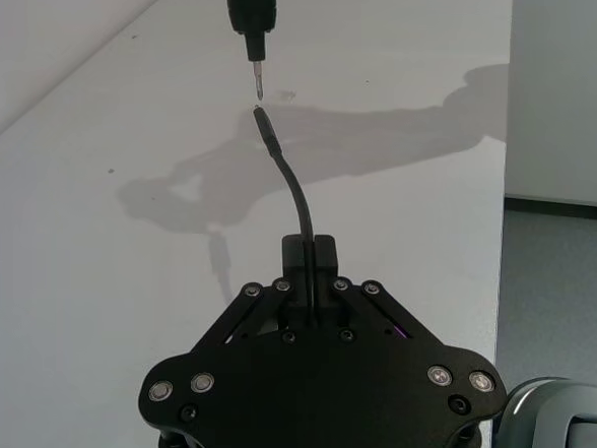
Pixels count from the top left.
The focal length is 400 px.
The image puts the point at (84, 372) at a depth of 28 cm.
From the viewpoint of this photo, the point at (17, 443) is 25 cm away.
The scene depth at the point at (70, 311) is 31 cm.
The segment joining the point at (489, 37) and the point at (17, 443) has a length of 60 cm.
